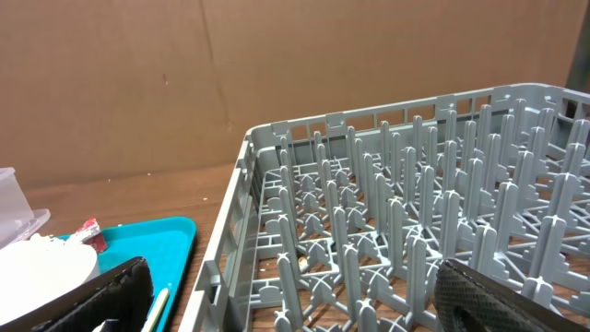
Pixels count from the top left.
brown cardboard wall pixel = (276, 75)
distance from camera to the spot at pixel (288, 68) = 22.2 inches.
